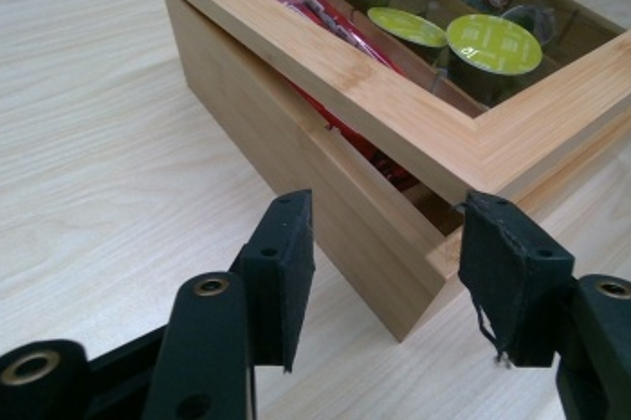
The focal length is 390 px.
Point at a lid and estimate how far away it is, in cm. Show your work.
Pixel: (487, 40)
Endpoints: (447, 29), (539, 60)
Apparent size = sqrt((539 - 447)^2 + (60 - 29)^2) = 97 px
Actual size ≈ 5.2 cm
Distance = focal length * actual size / apparent size = 390 * 5.2 / 97 = 20.9 cm
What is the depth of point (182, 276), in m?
0.199
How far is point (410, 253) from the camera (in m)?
0.144
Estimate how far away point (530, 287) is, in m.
0.070
